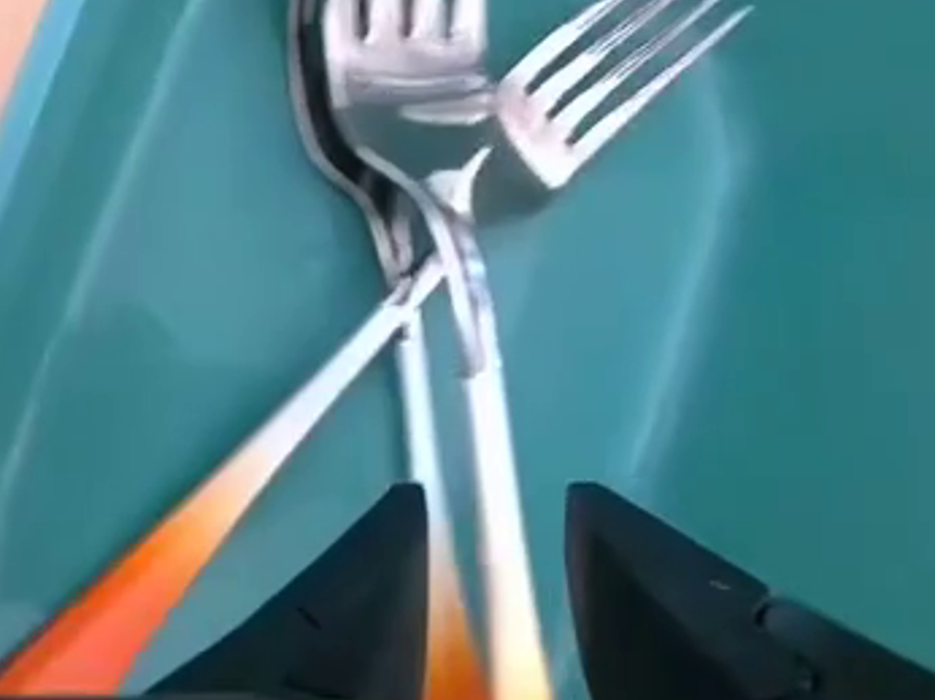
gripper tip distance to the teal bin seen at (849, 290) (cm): 9
